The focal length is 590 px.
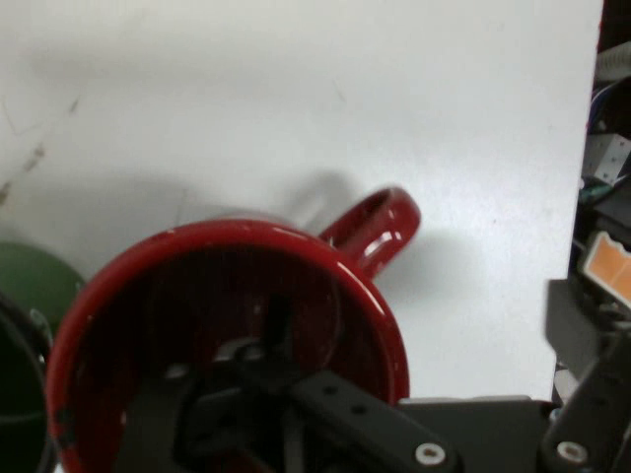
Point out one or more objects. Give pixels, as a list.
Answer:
- red mug (232, 325)

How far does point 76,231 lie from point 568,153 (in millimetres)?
205

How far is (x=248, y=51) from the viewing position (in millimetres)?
234

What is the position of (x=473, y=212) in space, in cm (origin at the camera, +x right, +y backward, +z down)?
(6.7, -25.4, -1.0)

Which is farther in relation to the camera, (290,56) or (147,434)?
(290,56)

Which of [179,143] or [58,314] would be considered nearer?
[58,314]

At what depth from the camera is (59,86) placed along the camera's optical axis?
23.0 centimetres

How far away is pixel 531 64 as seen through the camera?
0.246 metres

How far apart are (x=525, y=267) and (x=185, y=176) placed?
0.149 metres

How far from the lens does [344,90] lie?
24.1 cm

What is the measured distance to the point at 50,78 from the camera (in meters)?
0.229

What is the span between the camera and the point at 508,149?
251 mm

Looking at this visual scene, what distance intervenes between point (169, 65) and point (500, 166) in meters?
0.141

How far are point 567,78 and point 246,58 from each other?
0.131m

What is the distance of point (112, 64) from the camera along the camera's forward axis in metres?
0.231

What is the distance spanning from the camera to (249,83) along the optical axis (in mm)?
237

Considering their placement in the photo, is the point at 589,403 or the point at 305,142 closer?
the point at 589,403

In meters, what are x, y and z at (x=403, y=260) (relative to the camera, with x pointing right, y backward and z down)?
(0.037, -0.253, 0.011)
